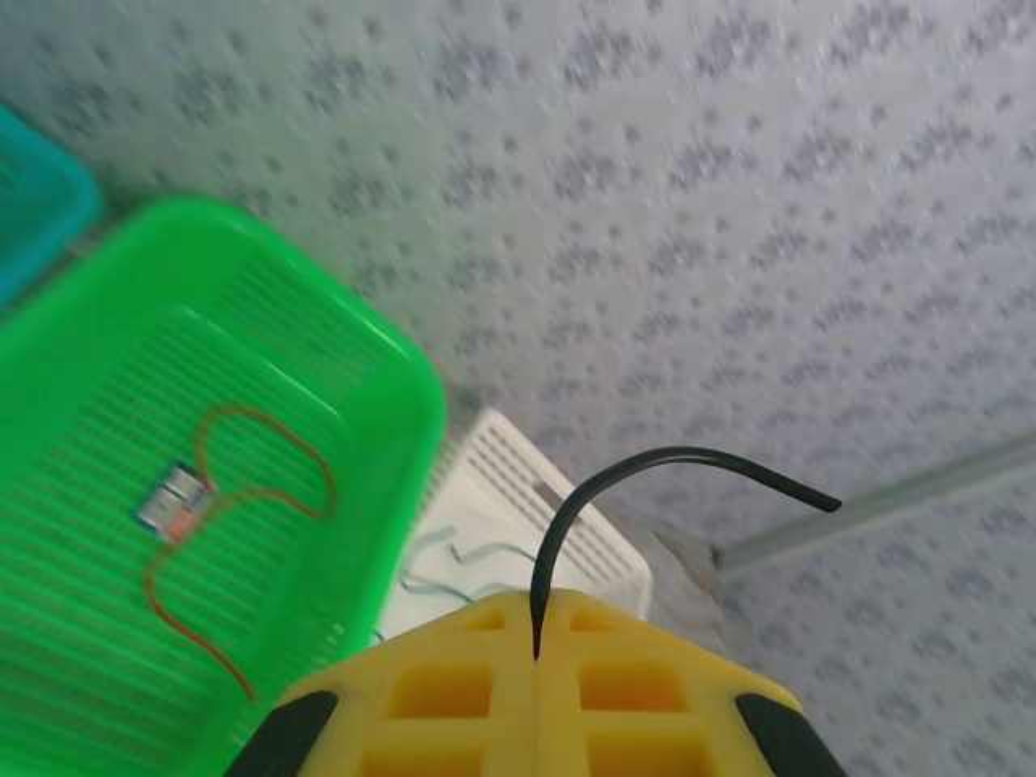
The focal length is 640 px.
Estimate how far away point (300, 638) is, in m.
0.413
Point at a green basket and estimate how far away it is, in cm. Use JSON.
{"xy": [196, 311], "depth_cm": 51.4}
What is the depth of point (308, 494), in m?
0.514
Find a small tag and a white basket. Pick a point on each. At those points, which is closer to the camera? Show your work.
Small tag: pixel (174, 509), depth ≈ 43.4 cm
White basket: pixel (494, 497), depth ≈ 65.8 cm
Comparison: 43.4 < 65.8
Closer: small tag
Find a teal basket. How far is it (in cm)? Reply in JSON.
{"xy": [49, 195], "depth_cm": 38.8}
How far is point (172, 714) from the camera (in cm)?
37.9
